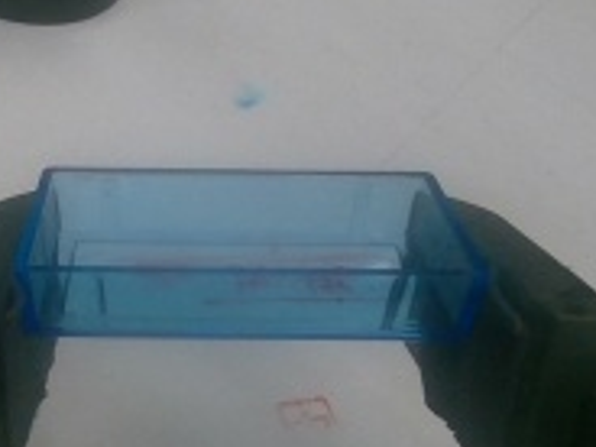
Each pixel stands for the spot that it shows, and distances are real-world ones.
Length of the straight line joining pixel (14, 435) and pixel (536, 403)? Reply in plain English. The distance separating pixel (14, 435) and pixel (536, 403) is roughly 5.7 cm.
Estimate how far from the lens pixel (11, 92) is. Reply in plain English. The camera is separated from pixel (11, 92) by 19.5 cm.
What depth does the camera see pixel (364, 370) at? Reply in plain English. The image puts pixel (364, 370) at a depth of 18.0 cm.
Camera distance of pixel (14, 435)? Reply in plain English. Pixel (14, 435) sits 7.6 cm from the camera.
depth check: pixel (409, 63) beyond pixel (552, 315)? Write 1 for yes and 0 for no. 1
